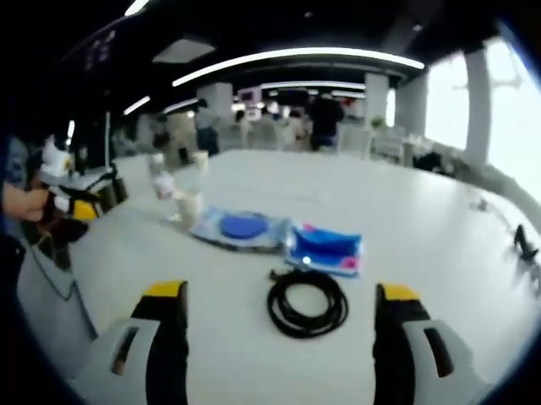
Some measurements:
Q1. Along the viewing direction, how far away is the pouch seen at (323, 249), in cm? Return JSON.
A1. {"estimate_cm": 30.9}

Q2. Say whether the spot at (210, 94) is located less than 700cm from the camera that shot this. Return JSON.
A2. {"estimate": true}

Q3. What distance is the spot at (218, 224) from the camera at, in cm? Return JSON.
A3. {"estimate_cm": 39.6}

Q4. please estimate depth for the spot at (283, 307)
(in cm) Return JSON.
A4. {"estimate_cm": 21.4}

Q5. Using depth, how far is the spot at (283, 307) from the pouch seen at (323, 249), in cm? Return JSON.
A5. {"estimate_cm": 13.3}

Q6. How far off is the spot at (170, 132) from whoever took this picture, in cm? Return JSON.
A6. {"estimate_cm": 414.6}

